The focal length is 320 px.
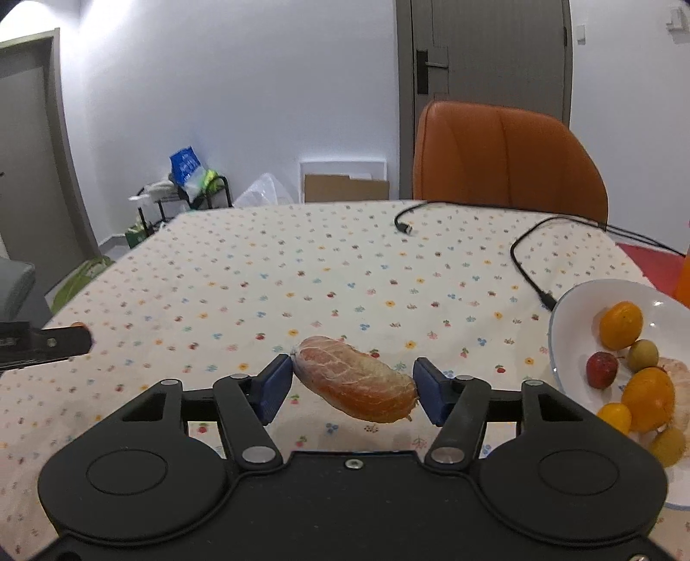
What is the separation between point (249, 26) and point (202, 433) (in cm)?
184.9

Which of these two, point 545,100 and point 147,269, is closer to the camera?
point 147,269

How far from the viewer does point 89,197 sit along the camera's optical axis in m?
1.889

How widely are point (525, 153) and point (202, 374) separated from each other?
0.664m

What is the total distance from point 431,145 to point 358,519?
20.96 inches

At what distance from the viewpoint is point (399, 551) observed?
0.034 m

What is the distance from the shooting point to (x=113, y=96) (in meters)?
1.480

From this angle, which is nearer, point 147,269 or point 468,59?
point 147,269

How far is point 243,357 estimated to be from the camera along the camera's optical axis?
0.222m

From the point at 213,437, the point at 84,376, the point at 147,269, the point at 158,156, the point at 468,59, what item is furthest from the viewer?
the point at 158,156

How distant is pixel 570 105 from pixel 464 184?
4.344 feet

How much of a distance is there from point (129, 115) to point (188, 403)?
2.396 metres

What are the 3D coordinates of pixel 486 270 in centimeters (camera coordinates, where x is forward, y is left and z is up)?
(30.1, -13.0, 1.5)

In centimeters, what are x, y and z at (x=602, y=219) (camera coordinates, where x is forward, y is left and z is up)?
(53.4, -53.6, 14.2)

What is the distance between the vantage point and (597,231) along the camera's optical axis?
1.243 feet

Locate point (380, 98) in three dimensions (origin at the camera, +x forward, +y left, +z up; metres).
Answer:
(1.376, -0.123, 0.907)

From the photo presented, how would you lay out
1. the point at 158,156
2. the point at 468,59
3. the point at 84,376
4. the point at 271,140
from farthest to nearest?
the point at 158,156 > the point at 271,140 > the point at 468,59 > the point at 84,376

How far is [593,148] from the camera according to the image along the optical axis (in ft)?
3.391

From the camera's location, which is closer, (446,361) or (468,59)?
(446,361)

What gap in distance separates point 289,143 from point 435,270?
4.996 feet

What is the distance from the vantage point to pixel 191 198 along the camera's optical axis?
5.211 ft

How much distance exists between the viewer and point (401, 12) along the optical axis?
1.099 m

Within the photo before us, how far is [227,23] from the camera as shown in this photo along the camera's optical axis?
1204 millimetres
